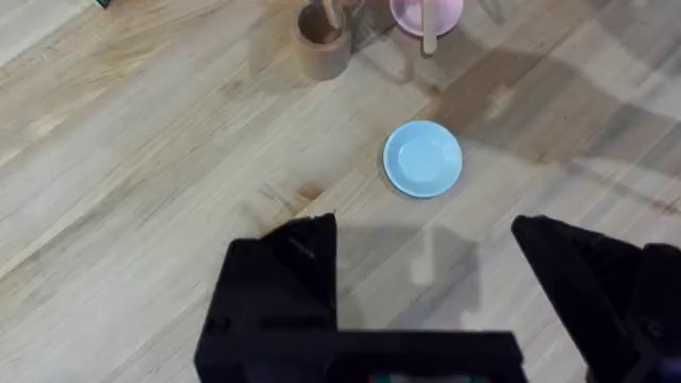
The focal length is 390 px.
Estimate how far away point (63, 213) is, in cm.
38.0
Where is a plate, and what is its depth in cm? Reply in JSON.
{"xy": [421, 150], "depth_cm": 39.7}
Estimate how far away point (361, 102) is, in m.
0.408
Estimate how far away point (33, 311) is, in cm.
36.3
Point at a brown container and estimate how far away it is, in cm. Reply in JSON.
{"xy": [330, 57], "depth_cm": 36.7}
